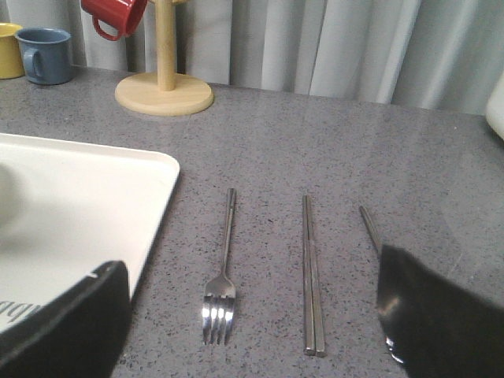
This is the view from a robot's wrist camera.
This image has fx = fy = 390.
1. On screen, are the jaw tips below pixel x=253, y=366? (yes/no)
no
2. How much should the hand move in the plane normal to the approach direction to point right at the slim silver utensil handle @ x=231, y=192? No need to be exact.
left 2 centimeters, down 9 centimeters
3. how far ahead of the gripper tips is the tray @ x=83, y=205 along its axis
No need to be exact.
approximately 25 centimeters
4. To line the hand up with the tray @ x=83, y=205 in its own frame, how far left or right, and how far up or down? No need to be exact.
left 17 centimeters, down 9 centimeters
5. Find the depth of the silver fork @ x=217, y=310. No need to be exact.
approximately 30 centimeters
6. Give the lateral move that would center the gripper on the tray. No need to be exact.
left 17 centimeters
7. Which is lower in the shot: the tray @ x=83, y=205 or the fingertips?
the fingertips
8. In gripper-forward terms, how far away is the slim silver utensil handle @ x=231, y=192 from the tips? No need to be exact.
approximately 29 centimeters
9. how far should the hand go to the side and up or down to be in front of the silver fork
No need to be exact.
left 3 centimeters, down 13 centimeters
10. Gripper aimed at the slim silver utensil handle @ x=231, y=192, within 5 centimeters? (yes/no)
no
